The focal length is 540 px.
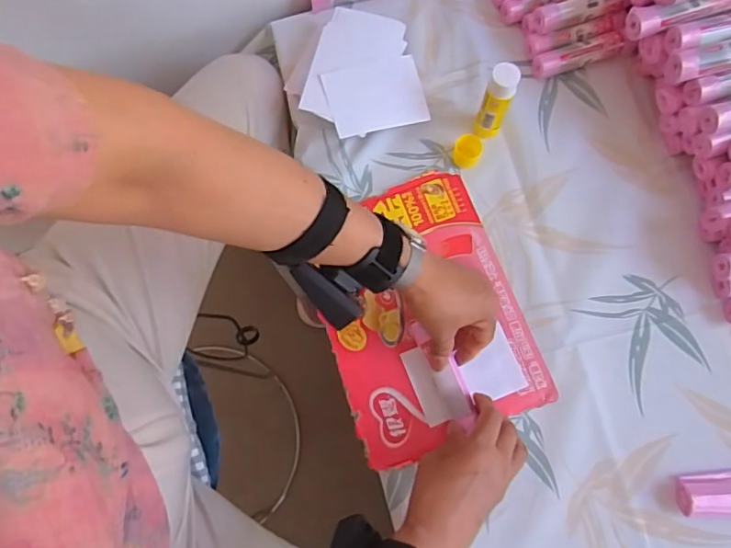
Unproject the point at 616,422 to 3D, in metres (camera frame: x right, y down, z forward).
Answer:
(0.255, 0.150, 0.552)

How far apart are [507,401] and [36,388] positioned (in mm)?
432

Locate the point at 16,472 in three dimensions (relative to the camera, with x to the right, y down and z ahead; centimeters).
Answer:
(-14.9, 8.4, 23.2)

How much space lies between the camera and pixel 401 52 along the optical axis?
0.621 meters

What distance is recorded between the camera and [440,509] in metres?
0.433

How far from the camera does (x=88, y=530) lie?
265 mm

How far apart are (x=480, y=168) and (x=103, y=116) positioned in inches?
17.09

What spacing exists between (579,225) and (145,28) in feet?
1.762

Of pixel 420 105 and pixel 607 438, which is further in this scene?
pixel 420 105

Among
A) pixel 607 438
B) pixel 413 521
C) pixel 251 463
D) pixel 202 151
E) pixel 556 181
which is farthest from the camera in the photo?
pixel 251 463

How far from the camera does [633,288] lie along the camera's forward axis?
586 millimetres

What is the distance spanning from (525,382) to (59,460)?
433mm

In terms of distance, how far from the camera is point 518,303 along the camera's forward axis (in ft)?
1.920

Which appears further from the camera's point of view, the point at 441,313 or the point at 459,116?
the point at 459,116

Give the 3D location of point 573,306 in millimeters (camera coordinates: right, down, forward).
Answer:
(221, 35, 579)

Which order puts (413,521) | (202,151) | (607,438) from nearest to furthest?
(202,151), (413,521), (607,438)

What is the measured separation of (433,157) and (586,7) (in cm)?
23.8

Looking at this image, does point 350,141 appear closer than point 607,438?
No

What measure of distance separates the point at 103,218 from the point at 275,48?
0.441m

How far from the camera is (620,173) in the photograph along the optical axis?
0.615 metres

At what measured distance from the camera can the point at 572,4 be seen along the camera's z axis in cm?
61.1

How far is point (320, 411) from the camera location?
1.002 meters

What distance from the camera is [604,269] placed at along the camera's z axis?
0.592 m
